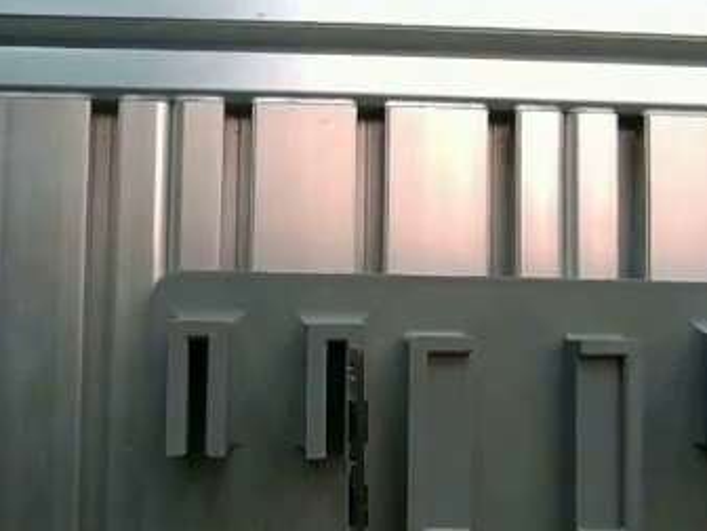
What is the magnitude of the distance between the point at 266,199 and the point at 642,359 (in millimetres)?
119

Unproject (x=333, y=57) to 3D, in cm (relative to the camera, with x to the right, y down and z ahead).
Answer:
(-0.6, -6.2, 25.2)

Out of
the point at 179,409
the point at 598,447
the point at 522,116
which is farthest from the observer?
the point at 522,116

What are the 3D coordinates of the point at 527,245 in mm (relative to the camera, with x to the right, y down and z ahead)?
(51, -6, 253)

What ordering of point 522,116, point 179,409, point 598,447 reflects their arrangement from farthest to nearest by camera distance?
point 522,116
point 598,447
point 179,409

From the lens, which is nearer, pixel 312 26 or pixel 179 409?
pixel 179 409

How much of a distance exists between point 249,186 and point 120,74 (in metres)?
0.050

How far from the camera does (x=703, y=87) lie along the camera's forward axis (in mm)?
263

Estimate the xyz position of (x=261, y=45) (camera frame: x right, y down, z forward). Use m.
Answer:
(-0.028, -0.067, 0.255)

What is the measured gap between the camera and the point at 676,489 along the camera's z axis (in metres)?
0.246

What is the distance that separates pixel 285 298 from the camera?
23.9 cm

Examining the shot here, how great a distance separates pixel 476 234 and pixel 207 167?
0.270 ft

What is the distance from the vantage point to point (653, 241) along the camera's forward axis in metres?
0.257

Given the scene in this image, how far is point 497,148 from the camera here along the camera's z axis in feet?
0.852

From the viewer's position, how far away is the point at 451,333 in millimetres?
241

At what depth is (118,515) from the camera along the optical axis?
0.235m

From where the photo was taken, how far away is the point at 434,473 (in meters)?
0.230

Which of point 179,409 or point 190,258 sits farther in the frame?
point 190,258

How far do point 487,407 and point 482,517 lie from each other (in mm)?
31

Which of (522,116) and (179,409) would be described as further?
(522,116)

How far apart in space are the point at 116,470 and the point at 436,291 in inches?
4.17

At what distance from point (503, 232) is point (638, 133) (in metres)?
0.053

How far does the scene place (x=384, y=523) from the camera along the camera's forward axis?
0.236 m
